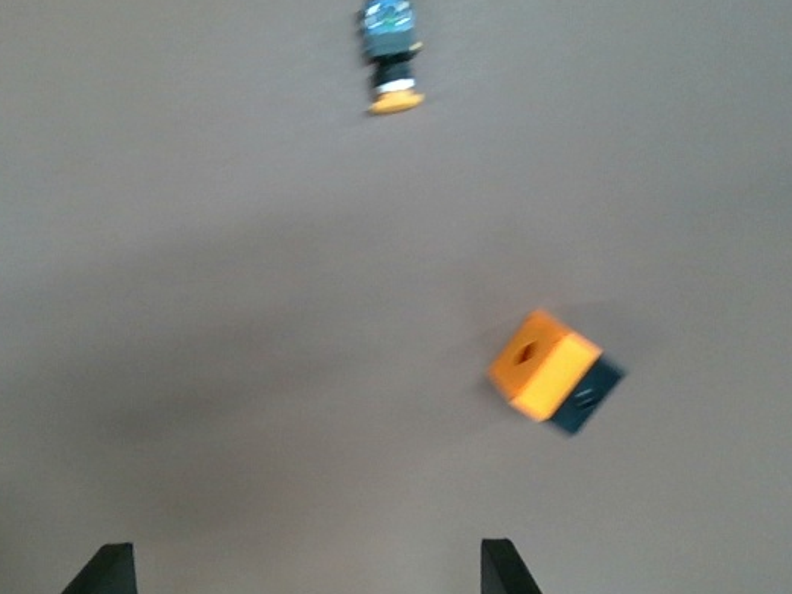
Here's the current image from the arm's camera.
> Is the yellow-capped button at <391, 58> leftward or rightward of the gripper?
Right.
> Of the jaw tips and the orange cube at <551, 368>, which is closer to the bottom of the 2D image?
The jaw tips.
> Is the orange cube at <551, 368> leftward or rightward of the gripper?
Right.
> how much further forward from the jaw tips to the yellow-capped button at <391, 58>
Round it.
12 inches.
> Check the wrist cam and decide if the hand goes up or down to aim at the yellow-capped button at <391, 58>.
Up.
